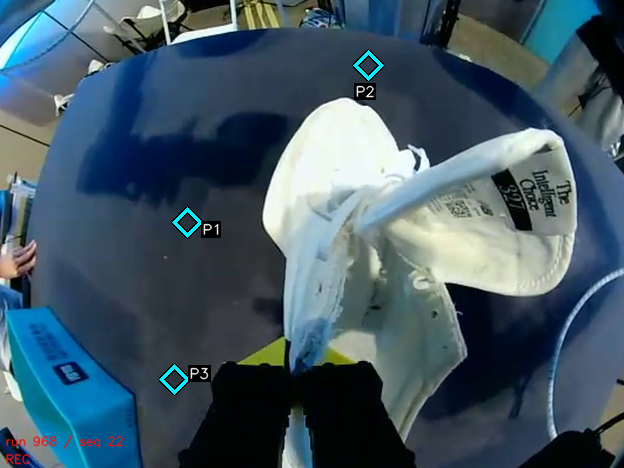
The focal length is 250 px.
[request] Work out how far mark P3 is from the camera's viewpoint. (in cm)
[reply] 25.2 cm
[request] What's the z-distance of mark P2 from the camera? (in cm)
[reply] 27.4 cm
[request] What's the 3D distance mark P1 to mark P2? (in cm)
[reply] 31.4 cm
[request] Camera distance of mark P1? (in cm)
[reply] 27.6 cm
